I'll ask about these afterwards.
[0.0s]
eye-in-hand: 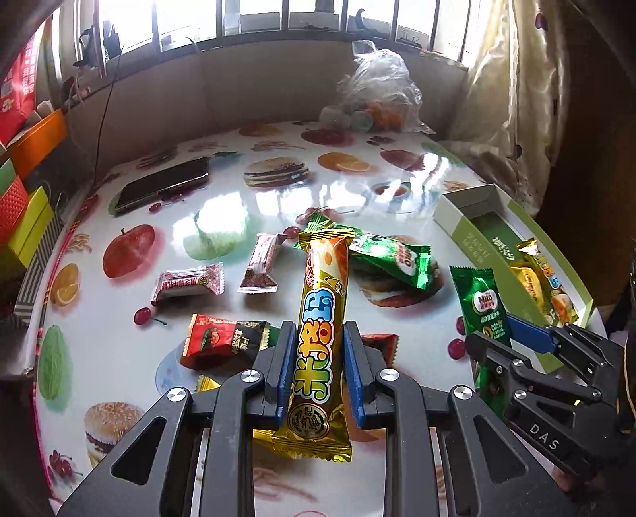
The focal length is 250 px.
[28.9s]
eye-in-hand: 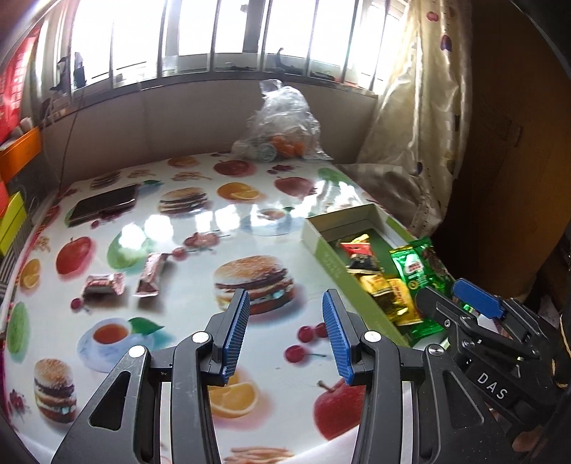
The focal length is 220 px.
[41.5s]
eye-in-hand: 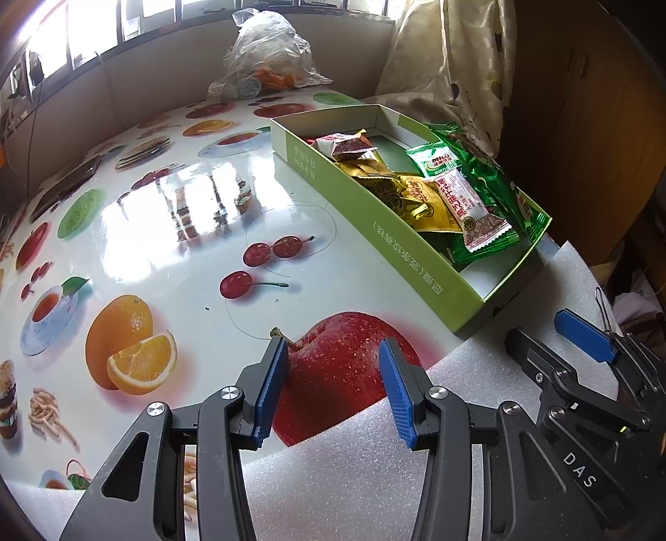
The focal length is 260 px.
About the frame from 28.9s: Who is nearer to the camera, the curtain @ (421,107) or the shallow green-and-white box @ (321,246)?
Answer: The shallow green-and-white box.
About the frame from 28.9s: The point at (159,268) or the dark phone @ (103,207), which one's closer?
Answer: The point at (159,268).
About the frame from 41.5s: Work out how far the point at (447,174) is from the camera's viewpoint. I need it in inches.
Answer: 6.4 inches.
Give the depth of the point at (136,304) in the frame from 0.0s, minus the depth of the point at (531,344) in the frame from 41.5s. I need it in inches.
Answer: 3.3 inches.
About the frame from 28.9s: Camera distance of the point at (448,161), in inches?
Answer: 20.4 inches.
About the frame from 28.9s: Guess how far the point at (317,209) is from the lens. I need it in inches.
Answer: 14.9 inches.
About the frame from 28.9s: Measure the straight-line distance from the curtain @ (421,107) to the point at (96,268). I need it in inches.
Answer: 33.9 inches.
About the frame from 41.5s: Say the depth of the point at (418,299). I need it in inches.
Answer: 5.8 inches.
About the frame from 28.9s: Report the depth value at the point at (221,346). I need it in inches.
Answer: 2.9 inches.
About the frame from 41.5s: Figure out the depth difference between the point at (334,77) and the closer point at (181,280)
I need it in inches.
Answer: 15.1 inches.
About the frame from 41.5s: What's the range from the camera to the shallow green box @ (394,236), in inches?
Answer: 5.6 inches.
